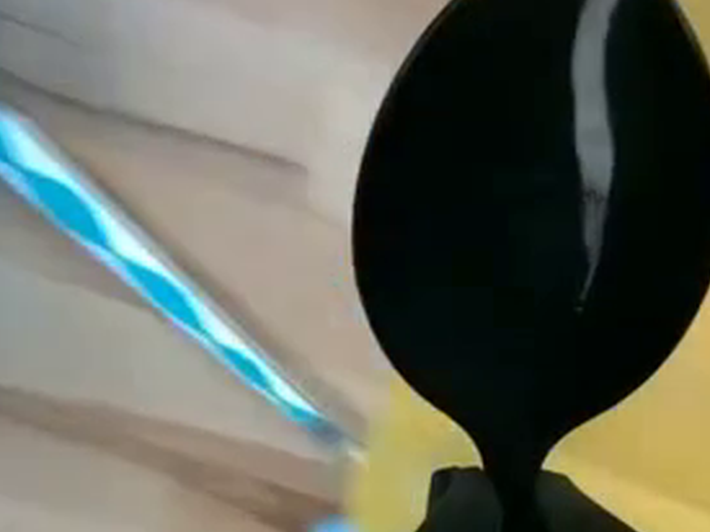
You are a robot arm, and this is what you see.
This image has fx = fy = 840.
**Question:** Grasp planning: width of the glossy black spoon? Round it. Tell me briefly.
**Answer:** Looks like 0.05 m.

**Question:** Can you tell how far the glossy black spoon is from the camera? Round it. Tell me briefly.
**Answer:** It's about 0.09 m away.

